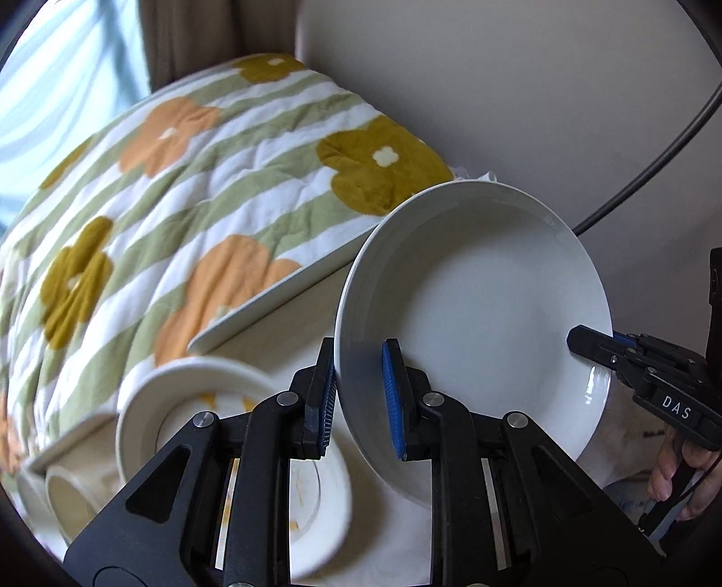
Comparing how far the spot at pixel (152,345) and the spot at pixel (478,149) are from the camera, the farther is the spot at pixel (478,149).
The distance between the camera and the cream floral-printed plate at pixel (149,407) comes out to 13 centimeters.
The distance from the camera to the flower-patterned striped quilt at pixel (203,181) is 46 centimeters.
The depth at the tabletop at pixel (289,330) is 19 centimeters.
